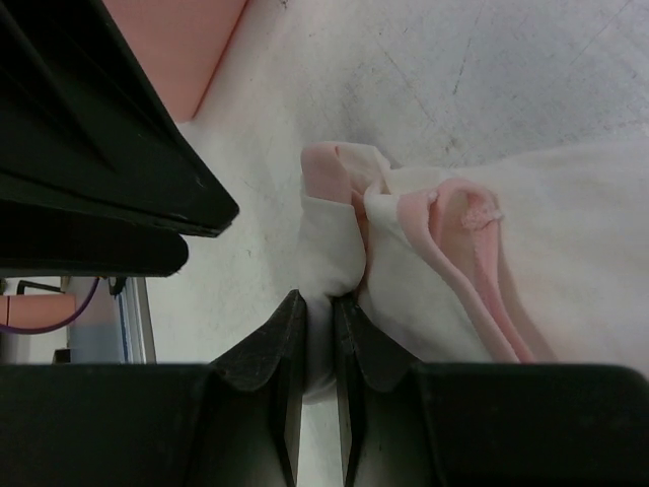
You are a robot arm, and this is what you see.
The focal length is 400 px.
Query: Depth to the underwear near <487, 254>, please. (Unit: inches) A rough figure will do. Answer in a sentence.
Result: From the viewpoint of this photo, the underwear near <487, 254> is 4 in away.
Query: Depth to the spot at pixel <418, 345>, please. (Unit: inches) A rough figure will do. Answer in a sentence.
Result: From the viewpoint of this photo, the spot at pixel <418, 345> is 5 in away.
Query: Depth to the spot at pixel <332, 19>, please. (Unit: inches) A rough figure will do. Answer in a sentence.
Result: From the viewpoint of this photo, the spot at pixel <332, 19> is 7 in away.
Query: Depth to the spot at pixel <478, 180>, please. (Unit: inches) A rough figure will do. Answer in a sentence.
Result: From the viewpoint of this photo, the spot at pixel <478, 180> is 4 in away.
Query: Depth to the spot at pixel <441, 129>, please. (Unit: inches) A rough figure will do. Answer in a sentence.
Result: From the viewpoint of this photo, the spot at pixel <441, 129> is 5 in away.
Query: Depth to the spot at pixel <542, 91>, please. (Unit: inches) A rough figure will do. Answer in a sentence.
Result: From the viewpoint of this photo, the spot at pixel <542, 91> is 4 in away.
